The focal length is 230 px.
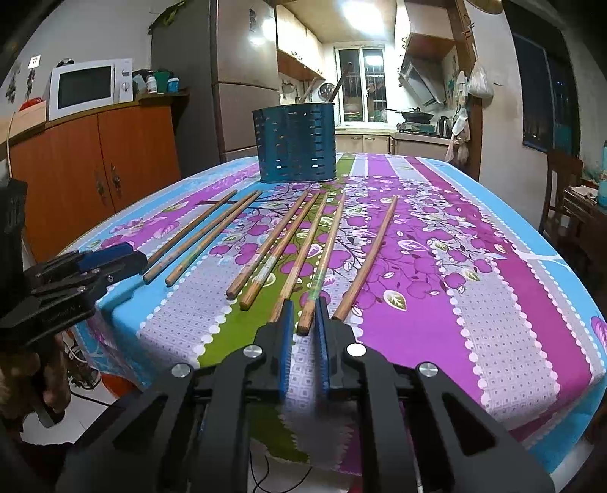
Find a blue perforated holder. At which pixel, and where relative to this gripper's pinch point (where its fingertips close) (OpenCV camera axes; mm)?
(296, 144), offset (-15, -217, 237)

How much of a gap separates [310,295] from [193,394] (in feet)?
0.313

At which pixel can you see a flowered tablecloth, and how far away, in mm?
(493, 284), 132 mm

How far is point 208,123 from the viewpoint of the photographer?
913 millimetres

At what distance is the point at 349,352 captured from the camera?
0.251 ft

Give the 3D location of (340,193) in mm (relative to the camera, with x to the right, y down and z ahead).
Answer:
(52, -83, 328)

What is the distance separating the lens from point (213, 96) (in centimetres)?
83.5

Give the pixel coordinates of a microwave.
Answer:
(87, 88)

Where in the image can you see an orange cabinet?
(95,159)

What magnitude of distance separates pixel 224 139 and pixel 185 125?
29.3 centimetres

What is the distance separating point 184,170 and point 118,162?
1.480 feet

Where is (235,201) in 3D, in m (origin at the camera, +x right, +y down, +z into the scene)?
(-0.105, -0.075, 0.337)

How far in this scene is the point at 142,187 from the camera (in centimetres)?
81.6

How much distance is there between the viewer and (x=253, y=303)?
14.3 cm

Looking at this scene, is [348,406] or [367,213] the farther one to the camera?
[367,213]

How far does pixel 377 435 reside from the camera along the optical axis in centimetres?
4.2

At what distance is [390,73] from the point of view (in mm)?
2589

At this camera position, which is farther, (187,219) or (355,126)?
(355,126)

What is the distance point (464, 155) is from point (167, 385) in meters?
1.704

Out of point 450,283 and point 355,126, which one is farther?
point 355,126

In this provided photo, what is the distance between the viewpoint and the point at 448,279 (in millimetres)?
146
